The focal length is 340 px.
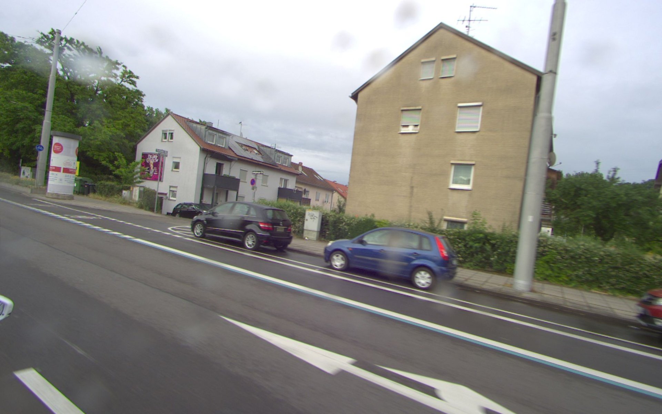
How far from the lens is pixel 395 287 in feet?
28.4

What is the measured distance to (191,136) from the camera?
3152 centimetres

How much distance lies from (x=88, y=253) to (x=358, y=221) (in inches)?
421

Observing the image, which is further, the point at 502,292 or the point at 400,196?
the point at 400,196

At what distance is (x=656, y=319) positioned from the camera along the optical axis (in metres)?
6.52

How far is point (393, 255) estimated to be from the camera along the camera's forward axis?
29.8ft

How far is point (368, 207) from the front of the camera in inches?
757

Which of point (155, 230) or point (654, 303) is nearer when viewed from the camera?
point (654, 303)

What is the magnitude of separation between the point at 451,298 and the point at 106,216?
16514mm

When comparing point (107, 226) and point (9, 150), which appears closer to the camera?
point (107, 226)

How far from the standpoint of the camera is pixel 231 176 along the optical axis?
1342 inches

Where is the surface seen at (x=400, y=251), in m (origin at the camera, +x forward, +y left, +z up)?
(9.01, -1.80, -0.90)

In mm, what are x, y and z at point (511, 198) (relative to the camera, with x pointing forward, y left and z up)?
(15281, -8045, 782)

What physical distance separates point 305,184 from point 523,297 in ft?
137

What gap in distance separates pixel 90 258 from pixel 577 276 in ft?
46.7

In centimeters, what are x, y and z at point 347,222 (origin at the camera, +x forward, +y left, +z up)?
(1621, -73, -26)

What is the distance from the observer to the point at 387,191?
18.6 metres

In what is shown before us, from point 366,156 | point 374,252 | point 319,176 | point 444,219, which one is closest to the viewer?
point 374,252

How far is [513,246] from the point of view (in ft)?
41.0

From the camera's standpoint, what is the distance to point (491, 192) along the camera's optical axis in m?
15.7

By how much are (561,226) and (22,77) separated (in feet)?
142

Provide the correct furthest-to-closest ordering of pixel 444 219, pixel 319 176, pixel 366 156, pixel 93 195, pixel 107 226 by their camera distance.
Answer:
1. pixel 319 176
2. pixel 93 195
3. pixel 366 156
4. pixel 444 219
5. pixel 107 226

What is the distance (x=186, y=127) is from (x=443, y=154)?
2574 cm
